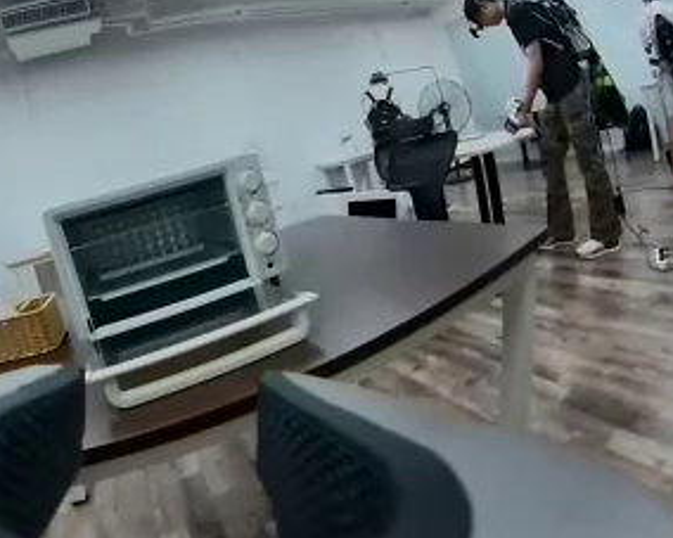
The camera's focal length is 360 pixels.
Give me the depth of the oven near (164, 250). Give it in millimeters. 790 mm
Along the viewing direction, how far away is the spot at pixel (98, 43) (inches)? 111.0 in
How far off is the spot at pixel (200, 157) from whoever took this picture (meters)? 3.724 m
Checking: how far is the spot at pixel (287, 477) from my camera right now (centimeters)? 9.0 cm
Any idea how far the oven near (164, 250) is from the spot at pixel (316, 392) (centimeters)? 80.6 cm
